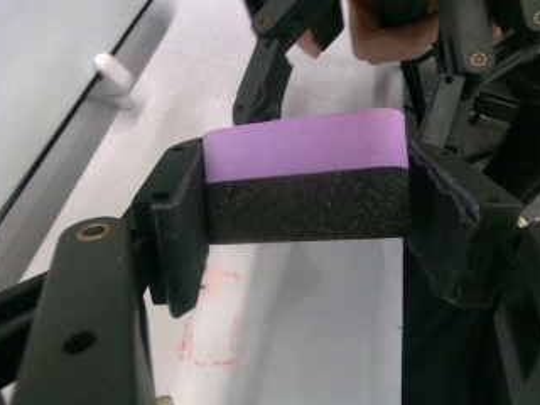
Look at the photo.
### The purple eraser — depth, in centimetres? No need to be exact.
10

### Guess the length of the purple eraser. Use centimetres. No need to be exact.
6

